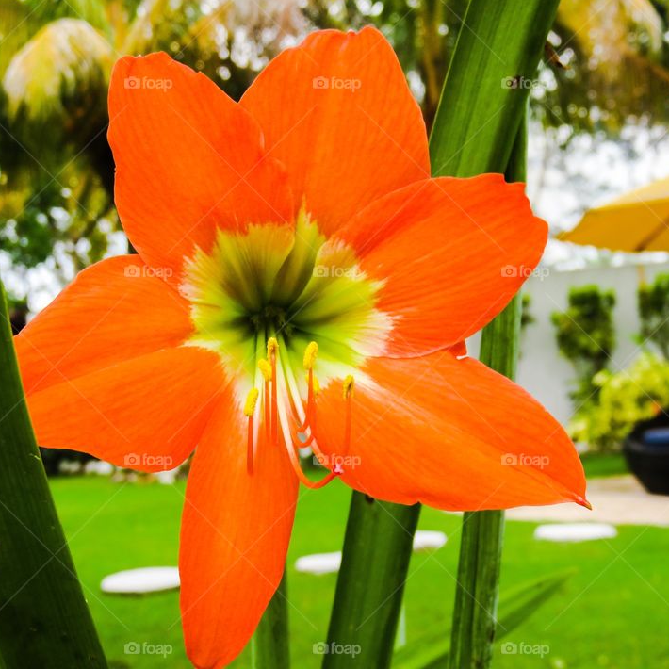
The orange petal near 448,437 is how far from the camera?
Around 11.9 inches.

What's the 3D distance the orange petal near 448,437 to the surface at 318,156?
Around 3.0 inches, point to point.

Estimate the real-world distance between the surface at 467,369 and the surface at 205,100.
About 3.5 inches, straight-line.

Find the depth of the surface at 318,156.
It's about 12.4 inches away.

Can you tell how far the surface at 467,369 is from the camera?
Around 12.0 inches.

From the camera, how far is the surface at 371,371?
I'd estimate 12.9 inches.

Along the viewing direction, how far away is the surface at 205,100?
The camera is 11.8 inches from the surface at 205,100.

